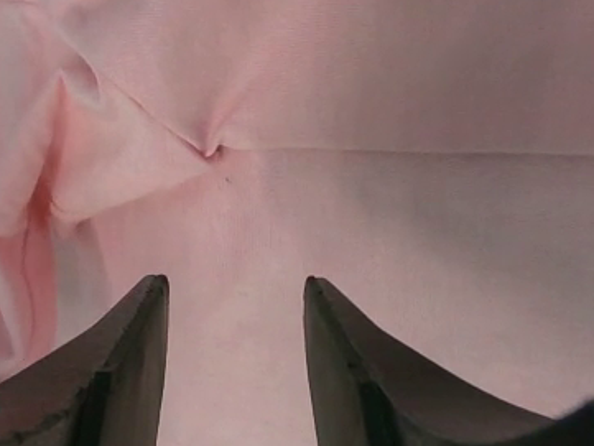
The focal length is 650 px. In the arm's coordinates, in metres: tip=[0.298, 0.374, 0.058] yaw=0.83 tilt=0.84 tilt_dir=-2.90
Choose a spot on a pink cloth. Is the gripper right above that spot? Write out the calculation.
Pink cloth: at (426, 58)
Spot straight below the gripper: (342, 229)
Gap right in the picture ≈ 0.020 m
Gap up in the picture ≈ 0.051 m
Picture right, in the arm's axes = (cos(yaw), sin(yaw)) = (cos(0.83), sin(0.83)) = (0.675, 0.738)
Picture up, in the arm's axes = (-sin(yaw), cos(yaw)) = (-0.738, 0.675)
Move = gap right × picture right + gap up × picture up = 0.020 × (0.675, 0.738) + 0.051 × (-0.738, 0.675) = (-0.024, 0.049) m
Target = tip + move = (0.298, 0.374) + (-0.024, 0.049) = (0.274, 0.423) m
Distance to move = √((-0.024)² + 0.049²) = 0.055 m
Lined up (within 0.02 m)? 0.055 ≥ 0.02, so no
